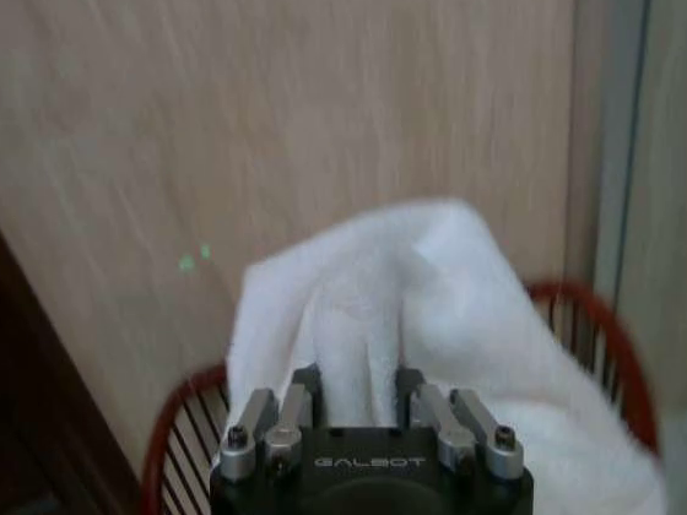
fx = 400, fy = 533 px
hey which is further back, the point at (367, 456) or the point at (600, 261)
The point at (600, 261).
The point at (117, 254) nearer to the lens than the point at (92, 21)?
No.
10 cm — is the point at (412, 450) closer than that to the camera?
No.
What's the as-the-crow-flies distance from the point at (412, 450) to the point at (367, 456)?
1.5 cm.
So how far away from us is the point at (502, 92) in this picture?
36.2 cm.
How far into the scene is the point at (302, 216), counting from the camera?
36.9 cm.
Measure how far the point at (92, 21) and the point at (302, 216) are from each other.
19.7 cm.
